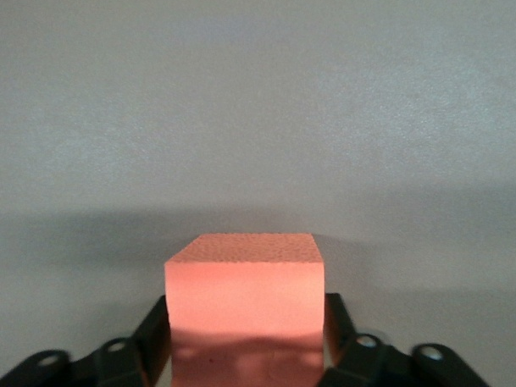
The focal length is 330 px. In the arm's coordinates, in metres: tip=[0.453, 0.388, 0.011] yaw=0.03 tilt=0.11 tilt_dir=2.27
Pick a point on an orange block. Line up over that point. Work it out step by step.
Orange block: at (246, 297)
Going straight down, the gripper lands at: (251, 304)
Offset right in the image ≈ 0.004 m
Offset up in the image ≈ 0.020 m
Image right, in the arm's axes = (cos(yaw), sin(yaw)) = (cos(0.03), sin(0.03)) = (1.000, 0.030)
Image up, in the arm's axes = (-sin(yaw), cos(yaw)) = (-0.030, 1.000)
Move = offset right · image right + offset up · image up = 0.004 · (1.000, 0.030) + 0.020 · (-0.030, 1.000) = (0.003, 0.020) m
Goal = tip + move = (0.453, 0.388) + (0.003, 0.020) = (0.456, 0.408) m
Length of the move = √(0.003² + 0.020²) = 0.02022 m
Lined up before the move (within 0.02 m)? 0.02022 ≥ 0.02, so no
